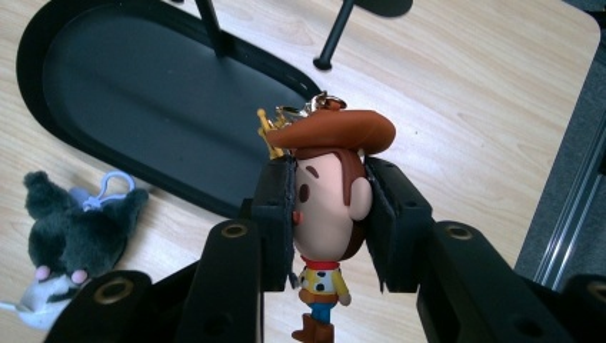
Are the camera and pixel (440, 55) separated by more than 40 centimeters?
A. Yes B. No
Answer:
B
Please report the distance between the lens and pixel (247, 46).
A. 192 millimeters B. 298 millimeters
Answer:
B
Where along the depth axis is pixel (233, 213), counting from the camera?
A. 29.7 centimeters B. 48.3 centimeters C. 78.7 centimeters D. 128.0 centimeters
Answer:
A
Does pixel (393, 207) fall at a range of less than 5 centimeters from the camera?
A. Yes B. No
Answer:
B
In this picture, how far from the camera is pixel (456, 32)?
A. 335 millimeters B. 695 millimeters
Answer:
A
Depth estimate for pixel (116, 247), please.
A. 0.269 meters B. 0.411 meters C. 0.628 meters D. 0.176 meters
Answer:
A
